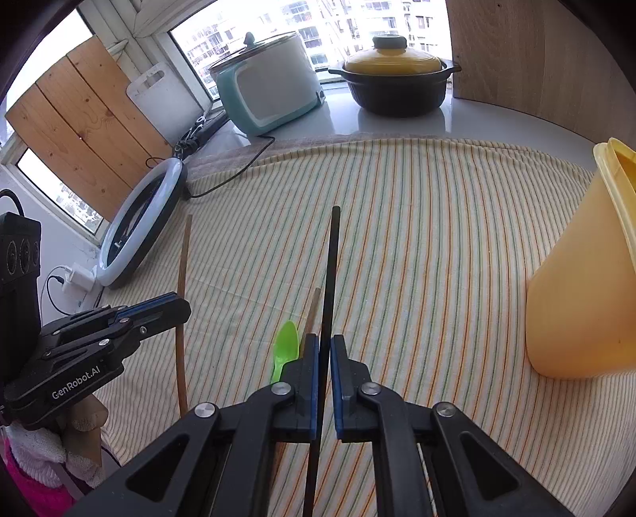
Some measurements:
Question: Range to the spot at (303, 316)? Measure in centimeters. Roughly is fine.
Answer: 19 centimeters

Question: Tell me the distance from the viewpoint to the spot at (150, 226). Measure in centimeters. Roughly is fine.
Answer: 25 centimeters

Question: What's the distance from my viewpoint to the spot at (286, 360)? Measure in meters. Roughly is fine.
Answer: 0.17 meters

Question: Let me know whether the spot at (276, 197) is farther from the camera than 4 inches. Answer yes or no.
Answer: yes

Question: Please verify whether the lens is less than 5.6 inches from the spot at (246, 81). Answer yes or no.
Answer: no

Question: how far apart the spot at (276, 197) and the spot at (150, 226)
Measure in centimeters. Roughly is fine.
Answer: 17 centimeters

